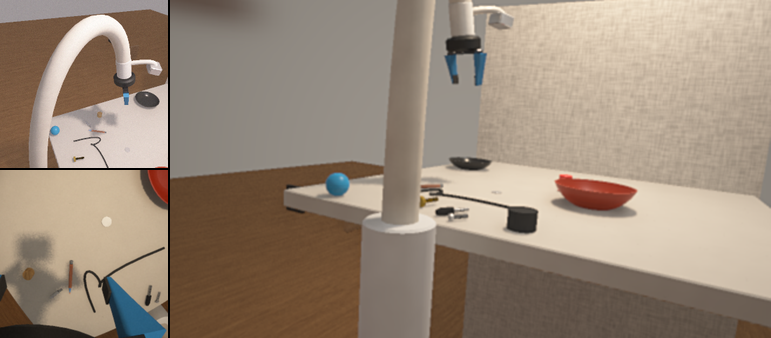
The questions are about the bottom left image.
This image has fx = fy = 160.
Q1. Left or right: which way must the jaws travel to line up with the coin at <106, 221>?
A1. Right

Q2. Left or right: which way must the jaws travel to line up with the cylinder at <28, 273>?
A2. Left

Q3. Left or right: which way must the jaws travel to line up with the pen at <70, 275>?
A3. Right

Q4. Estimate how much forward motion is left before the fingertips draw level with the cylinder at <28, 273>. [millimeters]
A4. Approximately 180mm

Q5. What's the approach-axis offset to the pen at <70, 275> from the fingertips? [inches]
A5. Approximately 7.3in

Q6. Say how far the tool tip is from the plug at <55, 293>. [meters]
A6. Approximately 0.248m

